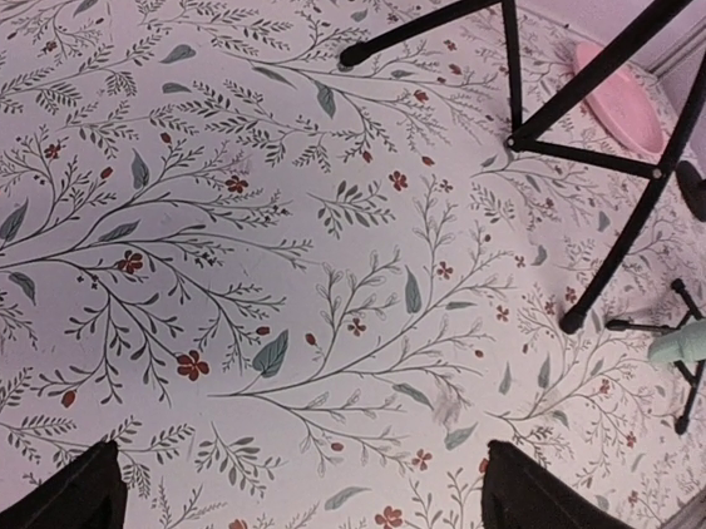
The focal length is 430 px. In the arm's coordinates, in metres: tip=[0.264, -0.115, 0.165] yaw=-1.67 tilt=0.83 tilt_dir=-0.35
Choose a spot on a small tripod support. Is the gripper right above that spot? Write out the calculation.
Small tripod support: at (618, 324)
Spot straight below the gripper: (233, 433)
Gap right in the image ≈ 0.368 m
Gap up in the image ≈ 0.072 m
Image right, in the arm's axes = (cos(yaw), sin(yaw)) = (cos(-1.67), sin(-1.67)) = (-0.099, -0.995)
Image up, in the arm's axes = (-sin(yaw), cos(yaw)) = (0.995, -0.099)
Move = gap right * image right + gap up * image up = 0.368 * (-0.099, -0.995) + 0.072 * (0.995, -0.099) = (0.035, -0.373) m
New position = tip + move = (0.264, -0.115) + (0.035, -0.373) = (0.299, -0.488) m
Length of the move = sqrt(0.035^2 + (-0.373)^2) = 0.375 m
Lined up (within 0.02 m)? 0.375 >= 0.02, so no
